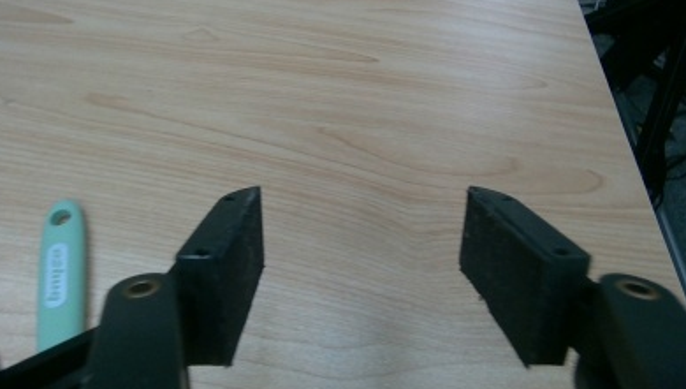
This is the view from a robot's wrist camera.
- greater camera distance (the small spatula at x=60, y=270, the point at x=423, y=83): the point at x=423, y=83
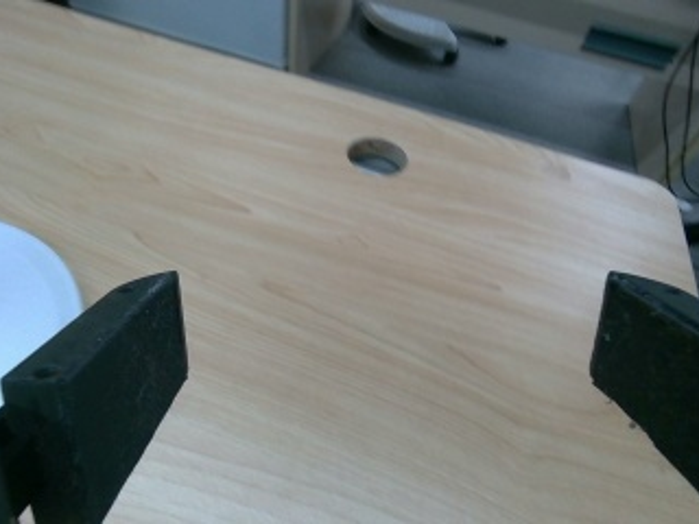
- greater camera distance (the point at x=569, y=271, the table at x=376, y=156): the table at x=376, y=156
